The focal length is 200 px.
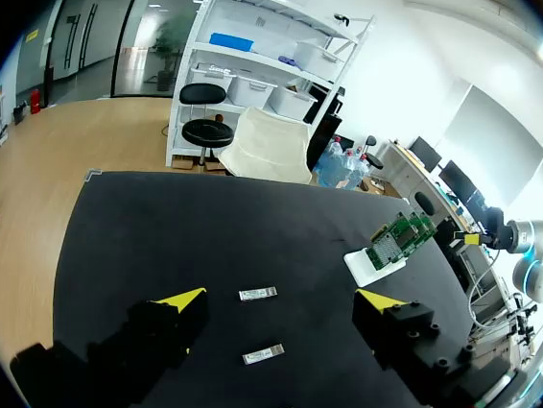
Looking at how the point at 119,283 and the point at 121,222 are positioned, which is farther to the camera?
the point at 121,222

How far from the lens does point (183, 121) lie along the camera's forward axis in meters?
1.46

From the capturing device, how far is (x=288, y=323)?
256 mm

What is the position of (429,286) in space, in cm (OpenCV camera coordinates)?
(48.2, 24.4, 43.8)

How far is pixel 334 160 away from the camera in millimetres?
2034

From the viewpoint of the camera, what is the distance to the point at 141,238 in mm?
259

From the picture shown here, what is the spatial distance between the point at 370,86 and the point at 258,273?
2578 mm

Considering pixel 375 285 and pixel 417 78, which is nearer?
pixel 375 285

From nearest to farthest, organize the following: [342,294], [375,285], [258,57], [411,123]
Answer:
1. [342,294]
2. [375,285]
3. [258,57]
4. [411,123]

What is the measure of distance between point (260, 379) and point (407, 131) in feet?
11.41

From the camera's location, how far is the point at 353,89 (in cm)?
196.7

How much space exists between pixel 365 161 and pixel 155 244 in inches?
92.31

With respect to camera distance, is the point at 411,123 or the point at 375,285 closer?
the point at 375,285

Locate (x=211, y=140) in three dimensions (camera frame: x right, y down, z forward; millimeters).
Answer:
(-318, -338, 1003)

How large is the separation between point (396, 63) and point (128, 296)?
2.98 meters

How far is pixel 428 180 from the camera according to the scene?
204.1 centimetres

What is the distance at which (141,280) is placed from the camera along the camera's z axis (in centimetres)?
21.6

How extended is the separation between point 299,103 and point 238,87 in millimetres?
496

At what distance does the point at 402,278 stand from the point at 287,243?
33.7cm

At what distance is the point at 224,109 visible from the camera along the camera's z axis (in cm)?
127.3

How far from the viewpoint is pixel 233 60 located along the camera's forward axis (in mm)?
1396

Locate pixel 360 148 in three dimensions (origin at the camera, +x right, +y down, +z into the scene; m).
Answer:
(1.148, -0.746, 2.396)

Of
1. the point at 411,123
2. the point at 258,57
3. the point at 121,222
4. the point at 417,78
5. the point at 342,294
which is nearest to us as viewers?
the point at 121,222
